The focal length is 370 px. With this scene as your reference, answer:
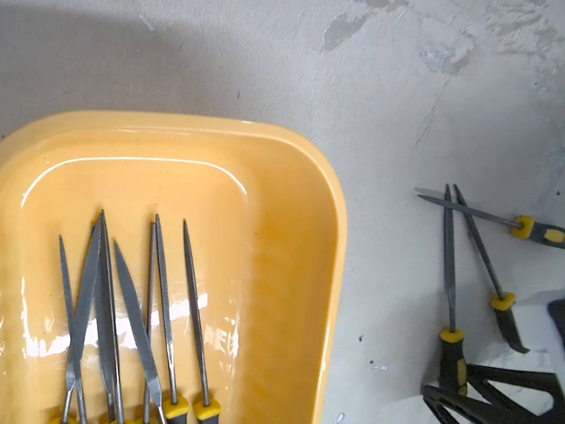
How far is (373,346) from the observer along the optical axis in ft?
1.035

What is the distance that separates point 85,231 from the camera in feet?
0.588

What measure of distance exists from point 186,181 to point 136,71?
2.39 inches

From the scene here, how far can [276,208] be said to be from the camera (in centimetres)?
22.7

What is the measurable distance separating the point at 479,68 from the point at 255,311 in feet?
0.759

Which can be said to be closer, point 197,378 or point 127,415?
point 127,415

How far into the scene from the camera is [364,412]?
1.070ft

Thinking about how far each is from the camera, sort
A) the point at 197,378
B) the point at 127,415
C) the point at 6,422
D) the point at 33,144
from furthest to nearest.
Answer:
the point at 197,378
the point at 127,415
the point at 6,422
the point at 33,144

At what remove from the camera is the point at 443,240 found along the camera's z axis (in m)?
0.333

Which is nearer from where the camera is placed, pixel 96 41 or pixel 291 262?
pixel 96 41

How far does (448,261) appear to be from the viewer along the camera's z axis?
13.31 inches

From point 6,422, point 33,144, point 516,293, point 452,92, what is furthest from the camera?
point 516,293

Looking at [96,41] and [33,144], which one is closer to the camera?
[33,144]

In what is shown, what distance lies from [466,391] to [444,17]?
27.4 centimetres

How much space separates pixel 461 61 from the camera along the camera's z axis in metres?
0.309

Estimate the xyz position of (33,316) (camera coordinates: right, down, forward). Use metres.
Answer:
(-0.132, 0.052, 0.170)

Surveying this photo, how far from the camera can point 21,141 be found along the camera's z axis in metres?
0.109

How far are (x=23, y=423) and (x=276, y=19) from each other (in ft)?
0.848

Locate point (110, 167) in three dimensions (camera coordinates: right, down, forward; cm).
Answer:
(-9.1, -2.3, 18.2)

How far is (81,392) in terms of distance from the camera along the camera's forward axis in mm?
186

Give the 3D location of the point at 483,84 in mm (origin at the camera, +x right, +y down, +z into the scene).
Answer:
(138, -85, 325)

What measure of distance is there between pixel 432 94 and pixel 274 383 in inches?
8.45

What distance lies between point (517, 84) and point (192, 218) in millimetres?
274
